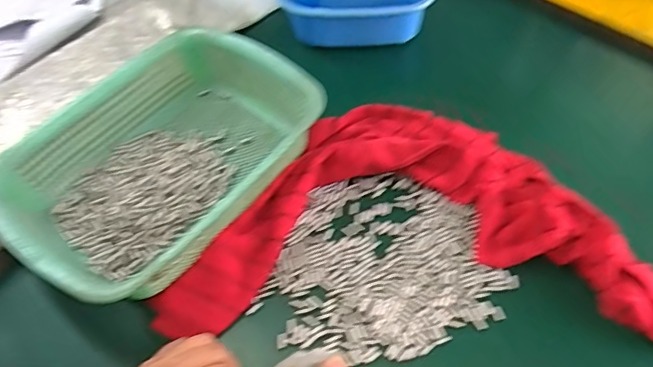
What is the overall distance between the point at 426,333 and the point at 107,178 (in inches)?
14.22

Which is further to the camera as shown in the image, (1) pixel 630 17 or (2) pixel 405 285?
(1) pixel 630 17

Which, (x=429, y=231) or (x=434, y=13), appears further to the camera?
(x=434, y=13)

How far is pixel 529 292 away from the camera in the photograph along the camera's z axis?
18.49 inches

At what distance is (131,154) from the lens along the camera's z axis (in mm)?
570

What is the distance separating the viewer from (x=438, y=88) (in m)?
0.737

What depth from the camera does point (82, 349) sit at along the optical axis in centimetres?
46.8

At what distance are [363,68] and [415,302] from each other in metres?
0.373

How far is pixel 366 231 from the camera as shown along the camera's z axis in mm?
519

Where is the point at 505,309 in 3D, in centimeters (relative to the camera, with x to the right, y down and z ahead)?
(17.0, 12.0, 46.2)

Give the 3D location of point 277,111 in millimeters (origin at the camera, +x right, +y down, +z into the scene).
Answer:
(-55, -82, 579)

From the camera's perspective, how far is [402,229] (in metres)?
0.517

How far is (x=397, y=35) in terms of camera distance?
68.5 centimetres

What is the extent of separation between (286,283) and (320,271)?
1.39 inches

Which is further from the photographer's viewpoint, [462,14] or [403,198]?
[462,14]

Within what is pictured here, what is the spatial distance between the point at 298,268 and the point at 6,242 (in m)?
0.247

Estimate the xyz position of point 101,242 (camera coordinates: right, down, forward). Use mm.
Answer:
(-216, 57, 507)

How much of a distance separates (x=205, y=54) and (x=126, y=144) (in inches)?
5.28

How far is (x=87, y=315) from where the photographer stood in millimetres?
470

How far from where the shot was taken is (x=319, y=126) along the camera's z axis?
575mm

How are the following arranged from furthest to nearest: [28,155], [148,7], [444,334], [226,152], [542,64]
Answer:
[542,64]
[148,7]
[226,152]
[28,155]
[444,334]

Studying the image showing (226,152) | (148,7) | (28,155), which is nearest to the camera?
(28,155)

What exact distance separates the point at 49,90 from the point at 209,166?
0.672 feet
